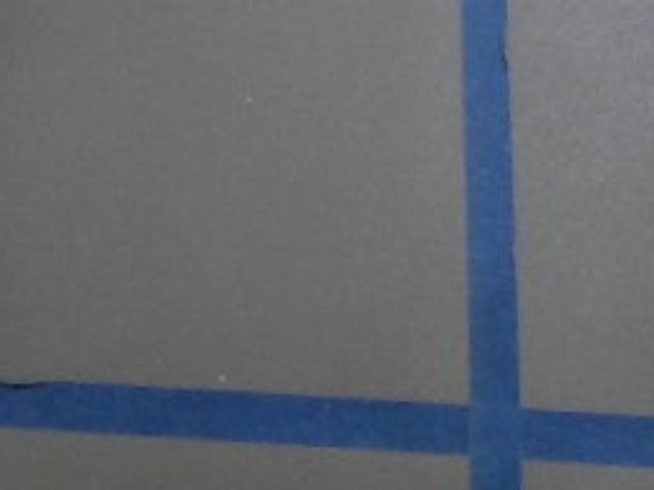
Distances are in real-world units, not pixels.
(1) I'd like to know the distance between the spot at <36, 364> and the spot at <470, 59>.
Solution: 0.112 metres
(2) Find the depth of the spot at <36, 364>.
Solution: 0.230 metres
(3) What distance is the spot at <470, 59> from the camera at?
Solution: 0.253 metres
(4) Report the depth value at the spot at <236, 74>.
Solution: 0.250 metres
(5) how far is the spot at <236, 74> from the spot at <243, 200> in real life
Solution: 0.029 metres
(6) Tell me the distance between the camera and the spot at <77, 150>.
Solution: 0.243 metres
